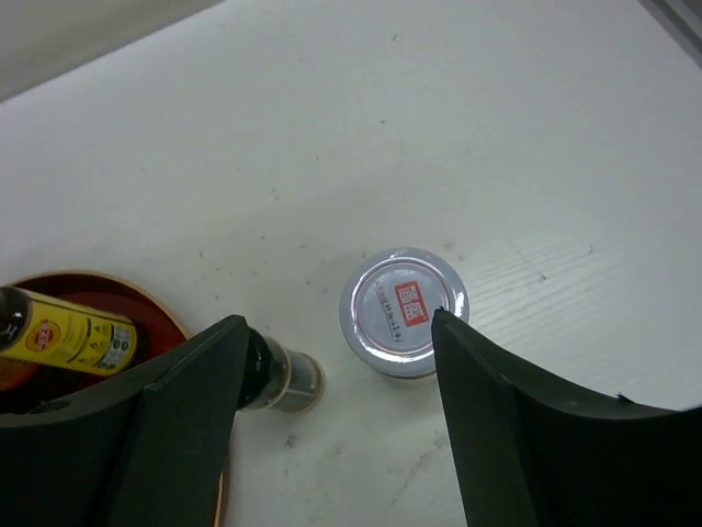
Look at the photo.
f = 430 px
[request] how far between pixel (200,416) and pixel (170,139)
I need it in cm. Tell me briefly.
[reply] 35.2 centimetres
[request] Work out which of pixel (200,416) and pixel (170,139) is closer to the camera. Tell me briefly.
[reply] pixel (200,416)
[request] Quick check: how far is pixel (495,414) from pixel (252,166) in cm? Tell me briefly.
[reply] ~32.4 centimetres
